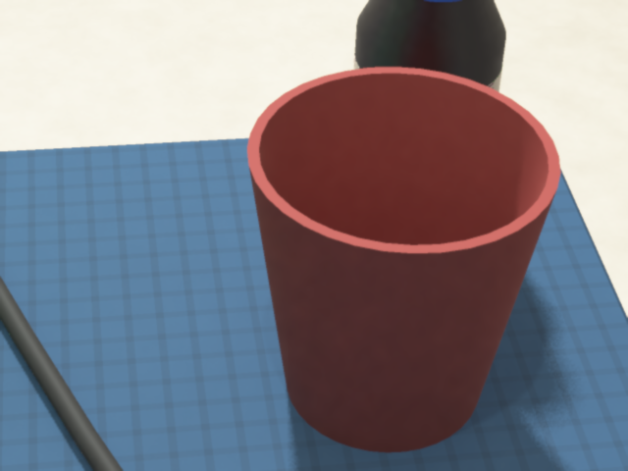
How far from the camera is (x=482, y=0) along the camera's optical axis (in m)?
0.44

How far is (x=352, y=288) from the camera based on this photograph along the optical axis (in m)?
0.37

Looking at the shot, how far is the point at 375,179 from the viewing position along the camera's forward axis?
0.43 m

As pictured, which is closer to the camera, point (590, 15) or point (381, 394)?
point (381, 394)

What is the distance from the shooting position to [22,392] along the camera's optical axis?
0.43m

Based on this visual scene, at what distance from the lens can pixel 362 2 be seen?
2236 millimetres

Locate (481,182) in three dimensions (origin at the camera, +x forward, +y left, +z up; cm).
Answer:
(42.3, -4.6, 1.5)

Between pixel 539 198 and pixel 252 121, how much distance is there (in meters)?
1.63

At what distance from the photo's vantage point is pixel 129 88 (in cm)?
204.0

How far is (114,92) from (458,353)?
5.511 ft

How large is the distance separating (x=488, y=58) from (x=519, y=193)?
0.06 meters

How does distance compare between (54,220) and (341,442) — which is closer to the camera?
(341,442)

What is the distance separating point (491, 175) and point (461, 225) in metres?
0.02

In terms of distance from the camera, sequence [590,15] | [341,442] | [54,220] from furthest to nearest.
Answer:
[590,15] > [54,220] > [341,442]

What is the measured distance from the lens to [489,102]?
0.41 meters

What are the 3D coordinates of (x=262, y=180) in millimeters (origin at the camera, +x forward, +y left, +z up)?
(379, 13, 14)

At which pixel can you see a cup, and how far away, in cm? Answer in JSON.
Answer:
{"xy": [392, 306], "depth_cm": 37.4}

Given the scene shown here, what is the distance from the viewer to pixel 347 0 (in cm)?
223.9
